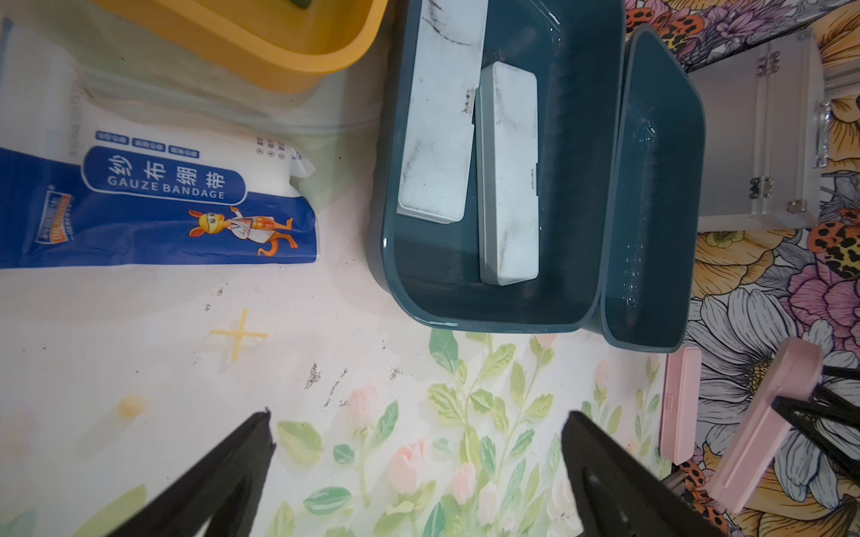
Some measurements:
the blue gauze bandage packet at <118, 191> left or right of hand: Left.
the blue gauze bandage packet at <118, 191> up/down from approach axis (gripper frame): 5.1 centimeters up.
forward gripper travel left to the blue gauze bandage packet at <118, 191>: 7.8 centimeters.
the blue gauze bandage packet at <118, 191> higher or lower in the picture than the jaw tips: Higher.
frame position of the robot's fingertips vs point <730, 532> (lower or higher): Higher.
